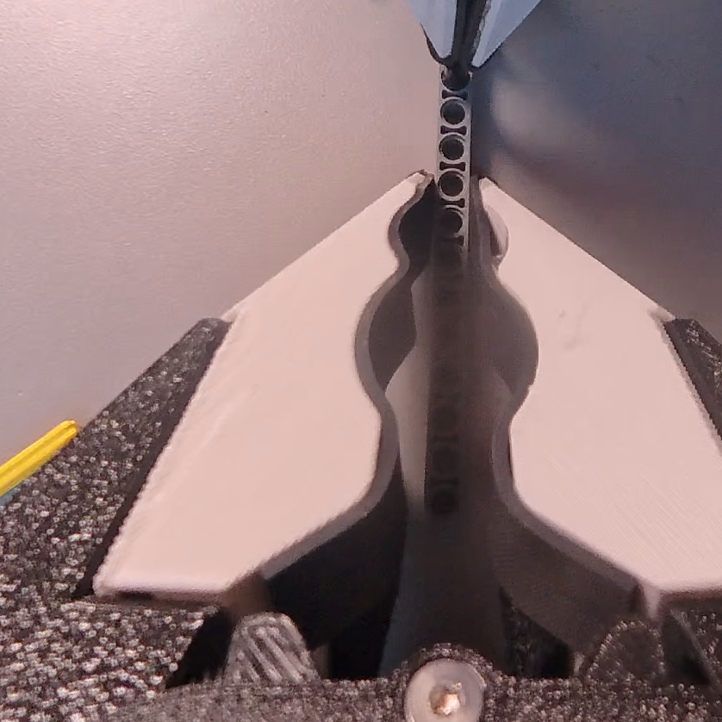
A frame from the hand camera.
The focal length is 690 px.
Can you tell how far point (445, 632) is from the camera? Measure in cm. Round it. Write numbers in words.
Fifteen centimetres
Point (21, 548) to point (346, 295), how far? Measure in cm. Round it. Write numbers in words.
Five centimetres
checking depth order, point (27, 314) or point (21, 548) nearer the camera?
Point (21, 548)
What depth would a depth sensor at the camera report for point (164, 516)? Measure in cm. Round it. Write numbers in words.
Eight centimetres
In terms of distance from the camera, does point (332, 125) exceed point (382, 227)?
Yes
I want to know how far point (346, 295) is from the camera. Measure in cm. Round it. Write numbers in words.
Ten centimetres
